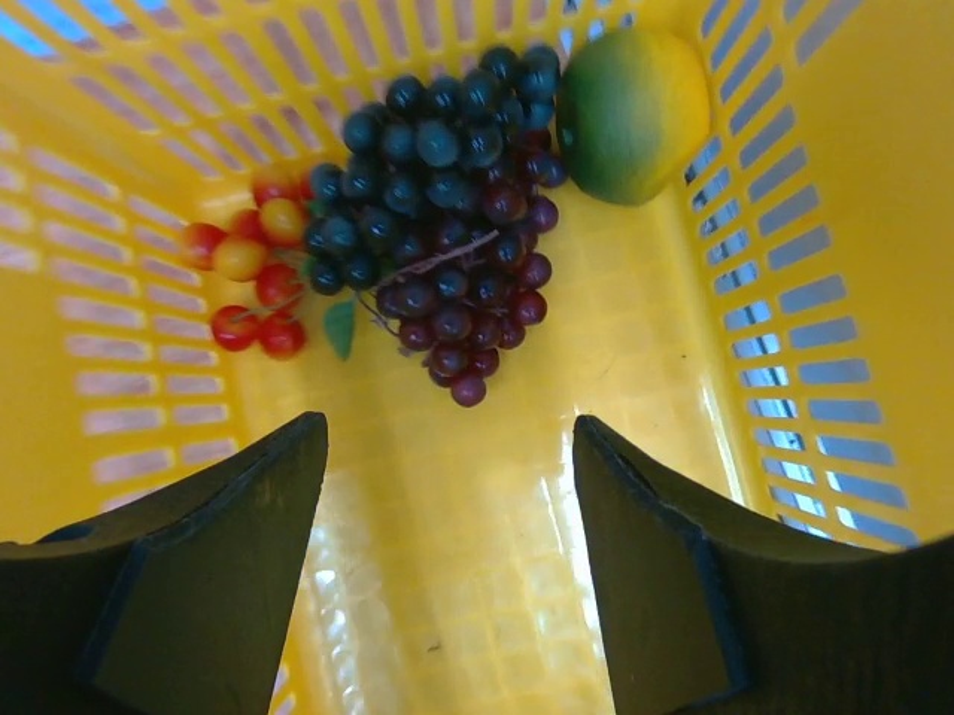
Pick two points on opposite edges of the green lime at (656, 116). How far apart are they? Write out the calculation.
Real span: about 6.5 cm
Opposite edges: (558, 116), (710, 116)
Apparent span = 710 - 558 = 152 px
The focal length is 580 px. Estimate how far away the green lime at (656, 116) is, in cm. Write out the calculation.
Depth = focal length * real span / apparent span = 580 * 6.5 / 152 = 24.8 cm
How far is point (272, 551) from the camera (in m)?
0.109
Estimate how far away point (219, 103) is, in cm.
24.7
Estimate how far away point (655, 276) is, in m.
0.303
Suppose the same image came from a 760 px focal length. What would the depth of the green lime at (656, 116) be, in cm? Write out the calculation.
Depth = focal length * real span / apparent span = 760 * 6.5 / 152 = 32.5 cm
